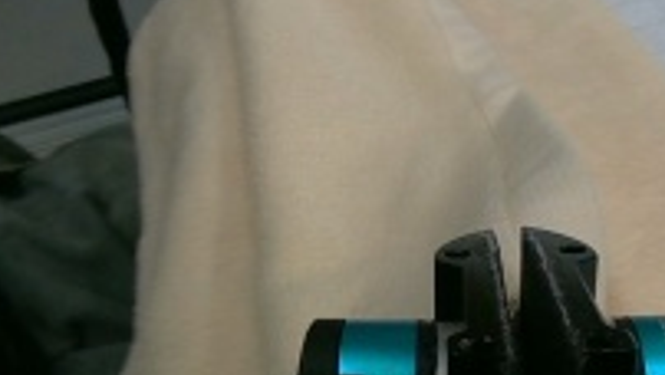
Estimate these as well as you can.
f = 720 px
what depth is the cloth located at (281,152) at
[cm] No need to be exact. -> Roughly 22 cm.
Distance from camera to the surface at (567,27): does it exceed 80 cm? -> No
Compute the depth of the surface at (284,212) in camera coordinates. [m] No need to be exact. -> Around 0.20 m.
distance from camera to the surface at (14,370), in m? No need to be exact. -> The camera is 0.31 m from the surface at (14,370).
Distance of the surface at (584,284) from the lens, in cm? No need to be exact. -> Roughly 9 cm from the viewpoint.
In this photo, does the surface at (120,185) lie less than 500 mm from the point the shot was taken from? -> Yes
